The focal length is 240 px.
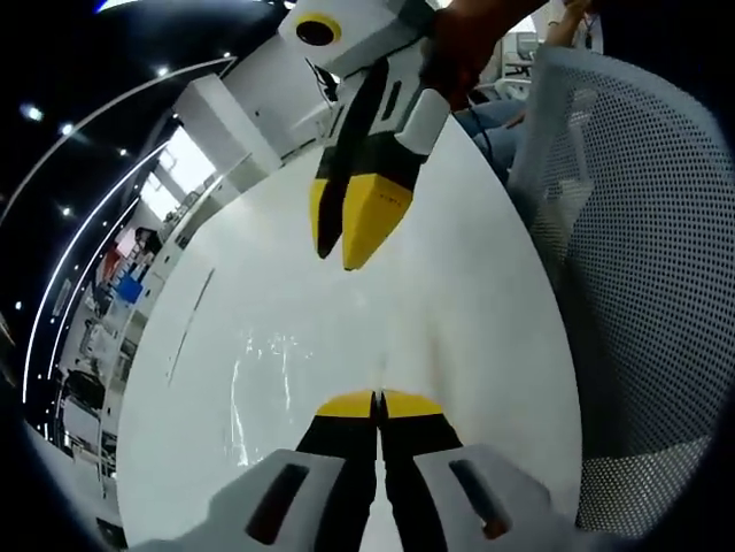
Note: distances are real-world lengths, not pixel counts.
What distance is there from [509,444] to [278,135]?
16.660 ft

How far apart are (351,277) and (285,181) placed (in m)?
0.516

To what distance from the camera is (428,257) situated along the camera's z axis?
0.224m

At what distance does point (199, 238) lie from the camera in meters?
0.834

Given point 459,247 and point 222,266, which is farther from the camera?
point 222,266

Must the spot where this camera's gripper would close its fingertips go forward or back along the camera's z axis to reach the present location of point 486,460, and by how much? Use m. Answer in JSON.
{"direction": "back", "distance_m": 0.076}

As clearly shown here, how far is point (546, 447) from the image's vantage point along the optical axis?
0.300ft

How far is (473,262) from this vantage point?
19.8 cm

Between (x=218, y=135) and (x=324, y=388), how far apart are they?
170.14 inches

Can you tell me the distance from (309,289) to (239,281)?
193mm

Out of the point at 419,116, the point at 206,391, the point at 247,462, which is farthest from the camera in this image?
the point at 206,391

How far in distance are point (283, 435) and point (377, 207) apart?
20.3 centimetres

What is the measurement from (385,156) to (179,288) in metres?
0.789

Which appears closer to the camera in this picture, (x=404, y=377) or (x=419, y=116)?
(x=419, y=116)

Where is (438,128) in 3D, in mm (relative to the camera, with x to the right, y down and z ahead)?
(31, -72, 100)

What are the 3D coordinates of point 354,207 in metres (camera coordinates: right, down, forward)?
(-0.010, -0.034, 0.115)

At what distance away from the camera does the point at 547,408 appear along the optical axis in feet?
0.350

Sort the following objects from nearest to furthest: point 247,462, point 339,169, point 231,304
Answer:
point 339,169 → point 247,462 → point 231,304

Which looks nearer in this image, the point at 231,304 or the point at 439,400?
the point at 439,400

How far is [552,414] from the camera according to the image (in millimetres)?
102

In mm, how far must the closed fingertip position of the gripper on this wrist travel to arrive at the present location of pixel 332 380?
82

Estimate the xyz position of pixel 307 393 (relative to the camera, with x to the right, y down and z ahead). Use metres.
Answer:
(-0.059, 0.103, 0.192)

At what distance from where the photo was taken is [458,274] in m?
0.198

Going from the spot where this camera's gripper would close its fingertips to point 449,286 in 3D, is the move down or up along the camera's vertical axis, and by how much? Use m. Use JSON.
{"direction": "up", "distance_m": 0.042}

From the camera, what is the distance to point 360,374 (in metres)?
0.183

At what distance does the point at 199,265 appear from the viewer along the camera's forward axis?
592 mm

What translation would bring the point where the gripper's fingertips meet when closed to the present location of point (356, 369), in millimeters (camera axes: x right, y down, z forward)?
(-12, 25, 63)
